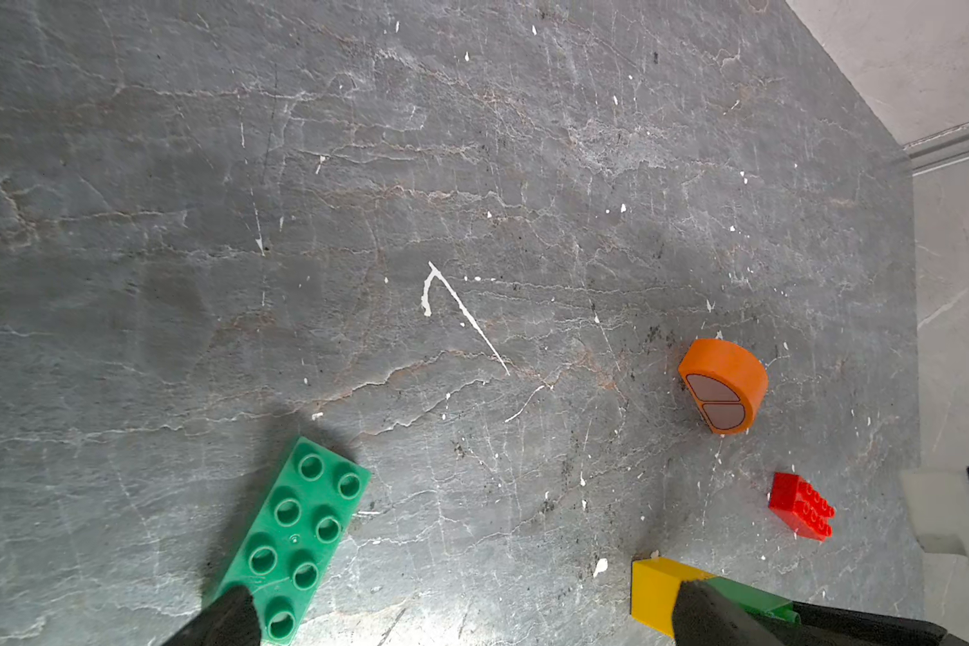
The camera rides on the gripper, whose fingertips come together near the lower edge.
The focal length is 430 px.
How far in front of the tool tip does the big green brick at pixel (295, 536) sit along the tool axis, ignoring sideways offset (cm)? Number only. 5.3
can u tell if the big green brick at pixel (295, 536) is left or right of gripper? left
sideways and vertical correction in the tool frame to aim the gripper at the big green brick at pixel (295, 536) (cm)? left by 6.4 and down by 3.4
